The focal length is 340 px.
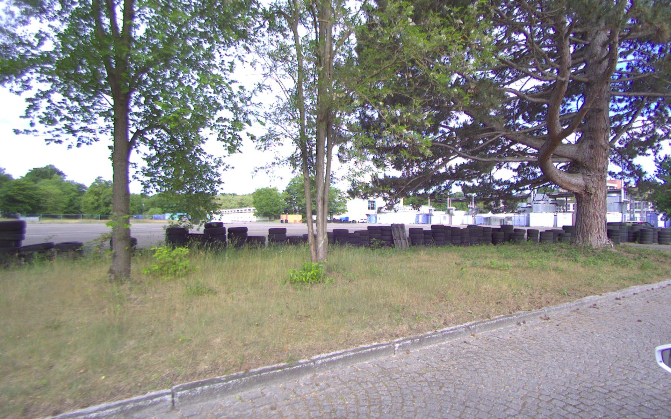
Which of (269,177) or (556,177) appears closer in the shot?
(269,177)

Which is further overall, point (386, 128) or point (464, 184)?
point (464, 184)

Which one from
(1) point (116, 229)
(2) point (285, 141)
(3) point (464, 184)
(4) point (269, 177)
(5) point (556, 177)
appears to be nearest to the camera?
(1) point (116, 229)

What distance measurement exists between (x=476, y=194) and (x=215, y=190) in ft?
50.7

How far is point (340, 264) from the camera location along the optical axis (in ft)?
25.6

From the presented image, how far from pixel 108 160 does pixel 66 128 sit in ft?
2.86

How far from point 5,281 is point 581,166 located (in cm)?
1664

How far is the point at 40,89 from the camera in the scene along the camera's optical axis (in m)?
5.27

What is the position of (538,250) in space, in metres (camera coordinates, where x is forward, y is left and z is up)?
(10.80, -6.28, -1.16)

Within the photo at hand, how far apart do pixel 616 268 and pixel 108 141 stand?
11741 mm

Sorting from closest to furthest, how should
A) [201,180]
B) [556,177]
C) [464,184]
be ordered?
1. [201,180]
2. [556,177]
3. [464,184]

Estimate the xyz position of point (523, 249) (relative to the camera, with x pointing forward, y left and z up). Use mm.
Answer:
(12015, -6482, -1274)

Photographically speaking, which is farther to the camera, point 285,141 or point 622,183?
point 622,183

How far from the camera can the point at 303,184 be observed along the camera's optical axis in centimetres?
725

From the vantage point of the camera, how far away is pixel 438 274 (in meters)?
6.99

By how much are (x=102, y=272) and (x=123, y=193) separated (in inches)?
61.3

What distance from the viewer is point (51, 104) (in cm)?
537

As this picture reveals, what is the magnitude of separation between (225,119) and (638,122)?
2082 centimetres

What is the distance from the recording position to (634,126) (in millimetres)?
17302

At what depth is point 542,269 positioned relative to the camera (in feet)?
26.0

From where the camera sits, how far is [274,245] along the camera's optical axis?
36.1ft

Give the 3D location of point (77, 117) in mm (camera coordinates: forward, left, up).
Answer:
(6121, 4641, 1613)

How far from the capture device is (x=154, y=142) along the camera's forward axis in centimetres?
806
